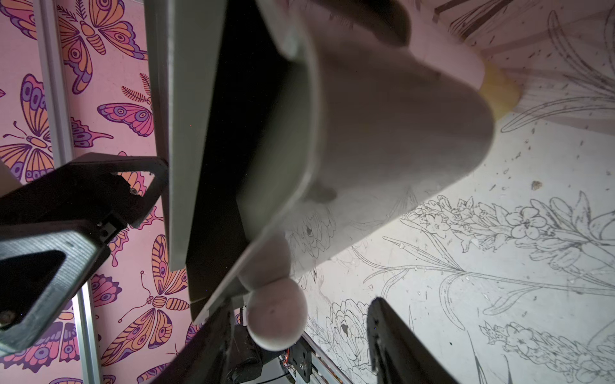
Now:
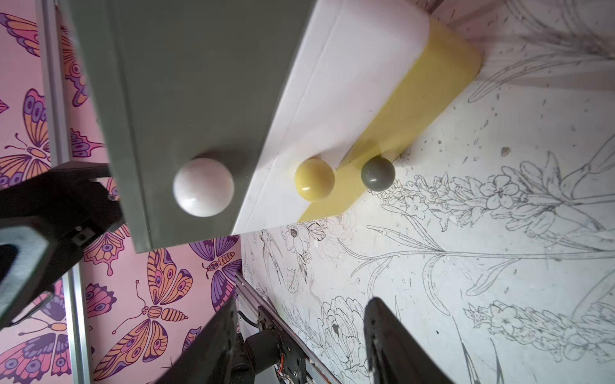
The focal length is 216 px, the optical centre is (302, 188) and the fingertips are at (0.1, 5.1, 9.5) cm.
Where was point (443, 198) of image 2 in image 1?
[466, 221]
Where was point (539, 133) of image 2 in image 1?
[573, 173]
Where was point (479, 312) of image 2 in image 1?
[495, 331]
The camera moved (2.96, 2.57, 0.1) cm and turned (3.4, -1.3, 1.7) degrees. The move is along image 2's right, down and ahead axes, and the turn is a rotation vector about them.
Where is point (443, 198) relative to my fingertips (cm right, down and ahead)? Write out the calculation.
Match in image 1: (466, 221)
Lens distortion: small
With the camera's turn undone = (466, 221) rotated by (-3.4, 1.3, -1.7) degrees = (477, 230)
Shift in x = 477 - 443 = 34 px
Pixels from centre = 477 - 302 = 175 px
Depth = (focal length · move right - pixels from centre · move ahead) / shift = (216 · 2.96 - 175 · 0.1) / 34 = (639.36 - 17.5) / 34 = 621.86 / 34 = 18.3 cm
Right of the camera = (x - centre x) · depth / focal length = (443 - 302) · 18.3 / 216 = 11.9 cm
Down from the camera = (y - centre y) · depth / focal length = (198 - 188) · 18.3 / 216 = 0.8 cm
From the fingertips = (right, down, depth) - fingertips = (11.9, 0.8, 18.3) - (0.1, 5.1, 9.5) = (11.8, -4.3, 8.8) cm
Is that point where the fingertips would close? no
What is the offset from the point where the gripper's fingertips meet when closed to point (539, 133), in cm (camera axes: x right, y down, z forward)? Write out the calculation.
Match in image 1: (573, 173)
Lens distortion: small
With the camera's turn undone = (573, 173) rotated by (-3.4, 1.3, -1.7) degrees = (585, 177)
Shift in x = 585 - 539 = 46 px
Pixels from centre = 585 - 302 = 283 px
Depth = (focal length · move right - pixels from centre · move ahead) / shift = (216 · 2.96 - 283 · 0.1) / 46 = (639.36 - 28.3) / 46 = 611.06 / 46 = 13.3 cm
Right of the camera ≈ 14.7 cm
Down from the camera ≈ -3.1 cm
From the fingertips = (right, down, depth) - fingertips = (14.7, -3.1, 13.3) - (0.1, 5.1, 9.5) = (14.6, -8.2, 3.8) cm
Is that point where the fingertips would close? no
